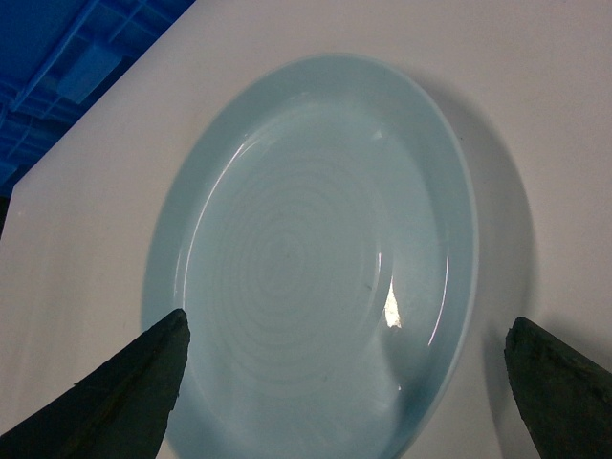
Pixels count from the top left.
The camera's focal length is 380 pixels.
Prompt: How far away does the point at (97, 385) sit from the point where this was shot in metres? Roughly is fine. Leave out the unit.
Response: 0.07

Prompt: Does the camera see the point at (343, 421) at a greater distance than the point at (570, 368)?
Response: yes

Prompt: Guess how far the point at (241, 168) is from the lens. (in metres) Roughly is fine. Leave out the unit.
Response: 0.21

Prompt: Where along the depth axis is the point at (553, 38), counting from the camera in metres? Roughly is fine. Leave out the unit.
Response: 0.13

